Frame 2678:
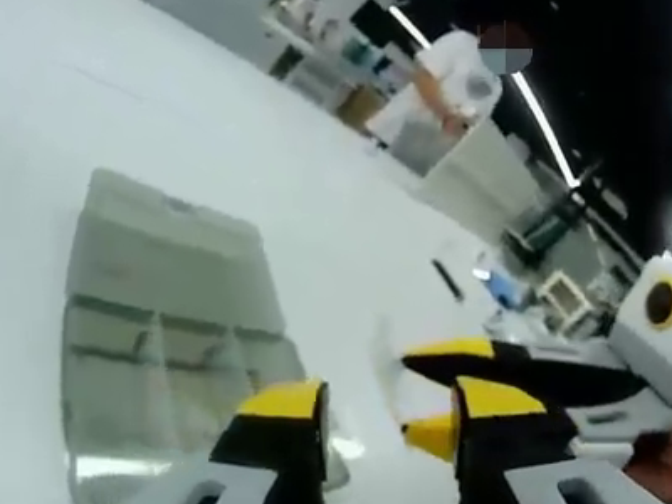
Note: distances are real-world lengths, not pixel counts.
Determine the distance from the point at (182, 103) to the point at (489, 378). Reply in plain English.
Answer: ~22.1 inches
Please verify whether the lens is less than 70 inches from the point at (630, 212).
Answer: no
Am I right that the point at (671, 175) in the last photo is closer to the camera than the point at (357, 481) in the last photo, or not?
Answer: no
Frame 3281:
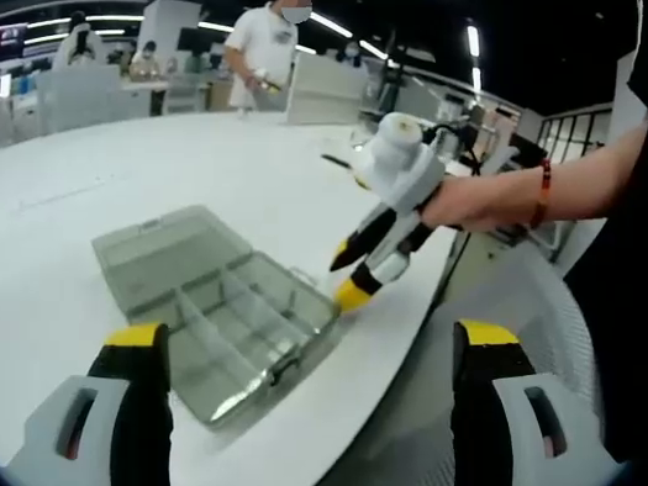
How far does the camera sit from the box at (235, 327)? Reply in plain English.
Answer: The depth is 9.8 inches.
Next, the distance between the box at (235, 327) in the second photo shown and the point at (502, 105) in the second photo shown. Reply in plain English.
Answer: Straight line: 212.7 inches.
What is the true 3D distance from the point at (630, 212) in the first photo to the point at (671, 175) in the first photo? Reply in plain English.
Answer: About 53.8 inches apart.
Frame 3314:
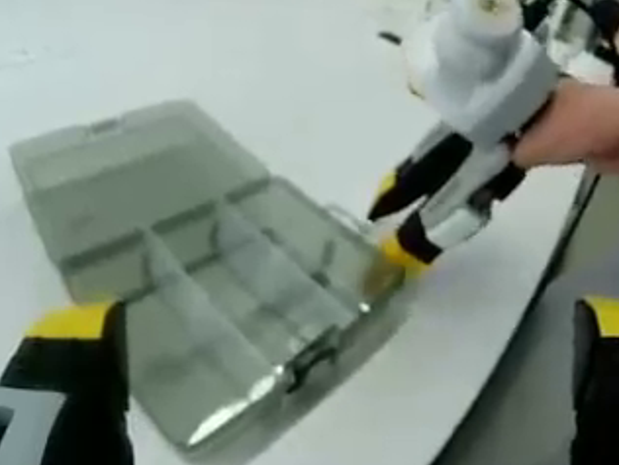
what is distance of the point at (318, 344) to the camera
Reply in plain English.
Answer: I'd estimate 8.0 inches.
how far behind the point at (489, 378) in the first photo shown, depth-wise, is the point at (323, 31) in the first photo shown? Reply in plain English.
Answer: Depth difference is 130.8 inches.
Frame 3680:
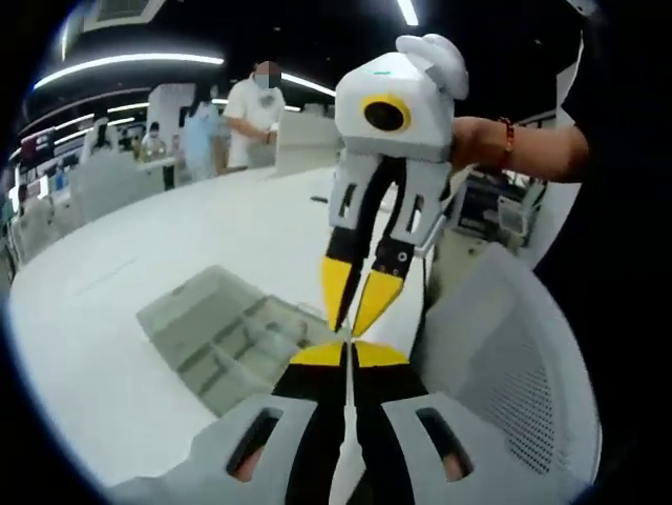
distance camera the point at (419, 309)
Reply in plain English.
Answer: 13.8 inches from the camera.
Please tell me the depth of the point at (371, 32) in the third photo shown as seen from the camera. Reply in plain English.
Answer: Around 29.8 inches.
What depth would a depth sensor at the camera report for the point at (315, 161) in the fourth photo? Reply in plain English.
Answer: 54.9 inches.
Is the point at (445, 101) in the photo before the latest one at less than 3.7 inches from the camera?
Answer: no
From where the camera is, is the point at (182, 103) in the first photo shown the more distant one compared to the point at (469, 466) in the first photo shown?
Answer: yes
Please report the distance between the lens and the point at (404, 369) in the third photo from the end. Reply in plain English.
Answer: I'd estimate 10.5 inches.
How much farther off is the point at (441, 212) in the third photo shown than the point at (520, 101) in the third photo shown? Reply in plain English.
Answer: That's about 2.1 inches.
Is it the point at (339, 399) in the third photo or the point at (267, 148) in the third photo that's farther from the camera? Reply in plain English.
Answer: I'd go with the point at (267, 148) in the third photo.
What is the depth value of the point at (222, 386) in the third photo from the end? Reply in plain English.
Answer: Roughly 7.6 inches.
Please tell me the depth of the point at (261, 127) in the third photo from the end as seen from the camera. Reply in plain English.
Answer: It's 39.6 inches away.
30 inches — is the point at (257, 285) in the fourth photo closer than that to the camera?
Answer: yes
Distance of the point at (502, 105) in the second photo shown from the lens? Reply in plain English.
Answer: I'd estimate 138.8 inches.
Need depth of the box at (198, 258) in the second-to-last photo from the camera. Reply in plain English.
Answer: Its depth is about 10.8 inches.
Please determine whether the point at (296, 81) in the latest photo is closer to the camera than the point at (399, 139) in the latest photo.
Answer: no
